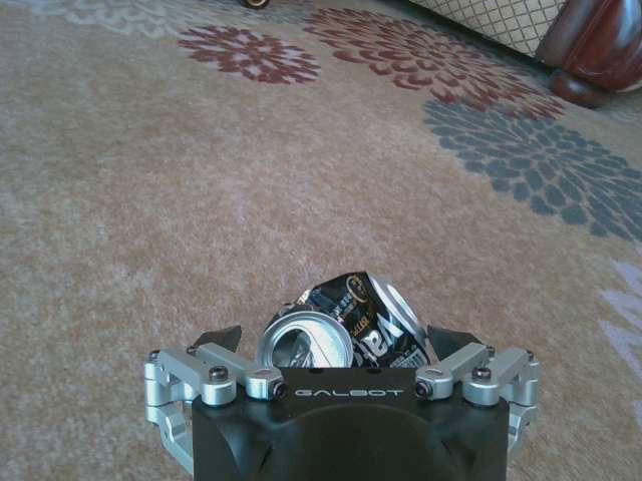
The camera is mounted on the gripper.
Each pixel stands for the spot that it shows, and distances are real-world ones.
- point (532, 169) ↔ point (32, 122) distance: 54.7 cm
- point (277, 144) depth value: 40.2 cm
- distance camera to point (186, 230): 28.7 cm
- range to point (69, 309): 22.2 cm
- relative depth point (32, 122) wrt point (498, 324): 4.6 cm
